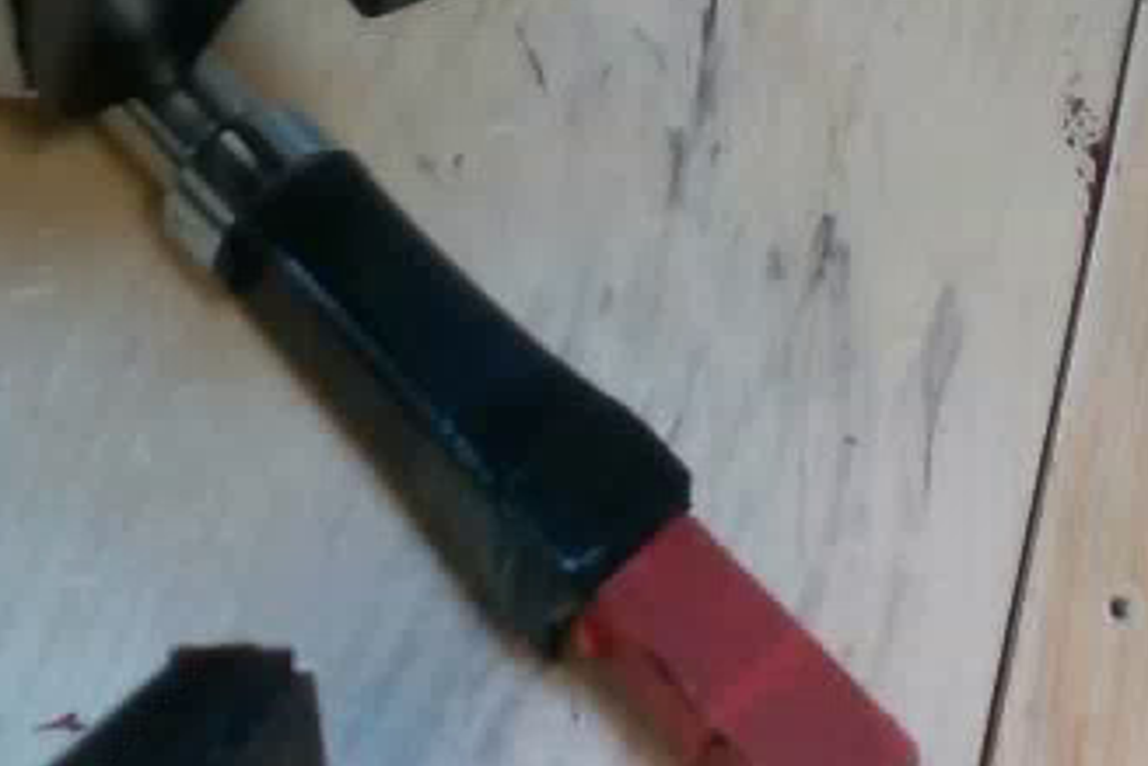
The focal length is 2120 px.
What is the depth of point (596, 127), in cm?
34.0
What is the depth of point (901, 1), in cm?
37.0
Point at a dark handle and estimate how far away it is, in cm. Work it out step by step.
Position in the image: (537, 484)
Edge pixels: (252, 201), (619, 568)
Apparent size = sqrt((619 - 252)^2 + (568 - 201)^2) = 519 px
Actual size ≈ 7.1 cm
Distance = focal length * actual size / apparent size = 2120 * 7.1 / 519 = 29.0 cm
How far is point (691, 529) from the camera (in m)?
0.290
